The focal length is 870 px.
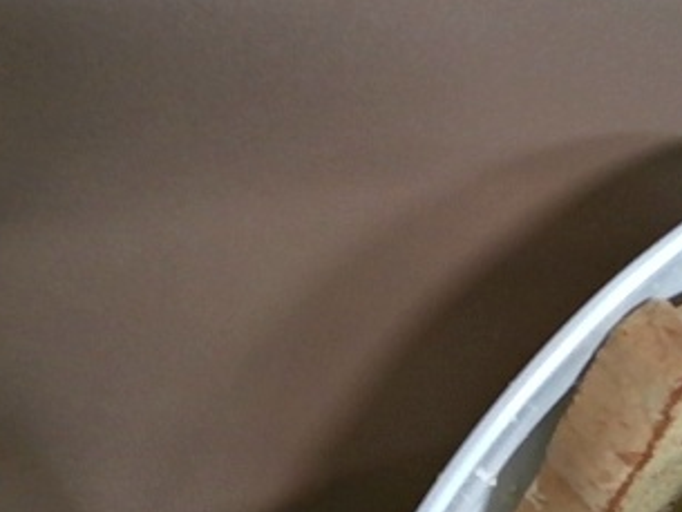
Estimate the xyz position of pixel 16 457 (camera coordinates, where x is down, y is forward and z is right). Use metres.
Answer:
(0.030, 0.126, -0.048)

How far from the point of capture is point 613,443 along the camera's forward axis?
0.147 m

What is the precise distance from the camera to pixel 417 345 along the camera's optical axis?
6.30 inches

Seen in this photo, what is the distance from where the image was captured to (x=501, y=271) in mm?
165

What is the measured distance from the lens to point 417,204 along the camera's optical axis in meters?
0.148

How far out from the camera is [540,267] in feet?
0.557

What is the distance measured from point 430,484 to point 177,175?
0.090 meters

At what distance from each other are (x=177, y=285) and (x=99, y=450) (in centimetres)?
2.9

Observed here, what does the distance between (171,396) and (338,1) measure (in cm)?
6.5

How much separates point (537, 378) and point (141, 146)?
0.230 feet

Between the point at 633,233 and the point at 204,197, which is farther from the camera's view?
the point at 633,233

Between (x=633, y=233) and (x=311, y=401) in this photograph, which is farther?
(x=633, y=233)

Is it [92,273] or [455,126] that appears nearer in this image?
[92,273]

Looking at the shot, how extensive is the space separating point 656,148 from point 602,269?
0.026 metres

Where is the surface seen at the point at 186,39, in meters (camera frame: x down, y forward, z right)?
(-0.029, 0.118, -0.021)

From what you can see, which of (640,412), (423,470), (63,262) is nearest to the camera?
(63,262)

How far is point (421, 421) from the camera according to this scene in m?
0.168

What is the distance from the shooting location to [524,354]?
177 millimetres

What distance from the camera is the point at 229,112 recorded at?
12.5 cm

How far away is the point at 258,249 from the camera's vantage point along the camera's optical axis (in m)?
0.135

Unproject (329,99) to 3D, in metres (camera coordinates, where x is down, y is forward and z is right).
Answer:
(-0.023, 0.133, -0.002)

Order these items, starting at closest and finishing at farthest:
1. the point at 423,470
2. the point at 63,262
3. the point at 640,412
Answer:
the point at 63,262 < the point at 640,412 < the point at 423,470
